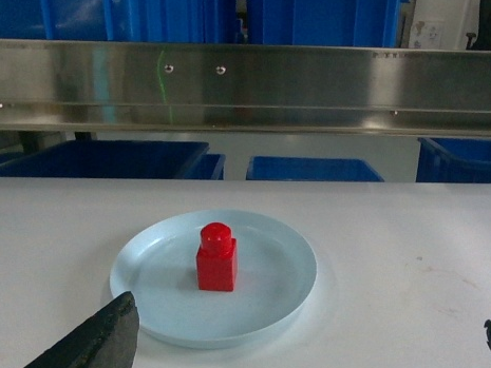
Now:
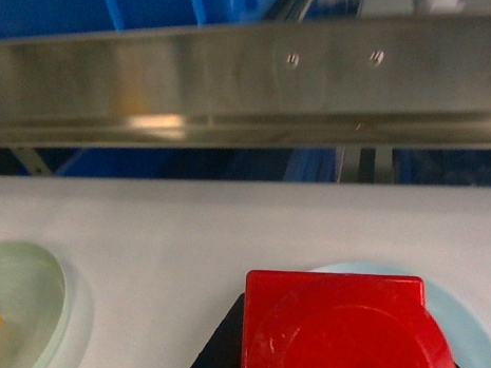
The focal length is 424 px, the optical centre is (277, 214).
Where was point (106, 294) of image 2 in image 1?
[0, 239]
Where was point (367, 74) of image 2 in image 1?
[216, 79]
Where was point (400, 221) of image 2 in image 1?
[245, 196]
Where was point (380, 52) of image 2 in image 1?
[222, 65]
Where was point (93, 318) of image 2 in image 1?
out of view
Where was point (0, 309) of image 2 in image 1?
out of view
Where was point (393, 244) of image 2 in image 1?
[239, 206]
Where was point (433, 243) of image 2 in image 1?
[266, 205]
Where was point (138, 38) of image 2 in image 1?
[63, 44]
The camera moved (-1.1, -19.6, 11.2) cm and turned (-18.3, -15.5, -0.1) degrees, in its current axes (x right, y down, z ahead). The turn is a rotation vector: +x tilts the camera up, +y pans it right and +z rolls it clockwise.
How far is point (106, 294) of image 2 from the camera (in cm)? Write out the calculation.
In image 1: (0, 239)
Lens distortion: small
Without the rotation = (0, 239) rotated by (18.3, 15.5, 0.1) degrees = (137, 105)
Parallax in y = 105 - 294 = -189 px
Pixels from centre = 105 - 214 = -109 px
Depth = (focal length × move down - pixels from centre × move ahead) / parallax = (424 × (-19.6) - (-109) × 11.2) / (-189) = (-8310.4 - (-1220.8)) / (-189) = -7089.6 / (-189) = 37.5 cm
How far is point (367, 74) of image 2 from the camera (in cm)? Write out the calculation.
In image 1: (216, 79)
Lens distortion: small
Without the rotation = (216, 79) rotated by (18.3, 15.5, 0.1) degrees = (332, -94)
Parallax in y = -94 - 74 = -168 px
Pixels from centre = -94 - 214 = -308 px
Depth = (focal length × move down - pixels from centre × move ahead) / parallax = (424 × (-19.6) - (-308) × 11.2) / (-168) = (-8310.4 - (-3449.6)) / (-168) = -4860.8 / (-168) = 28.9 cm
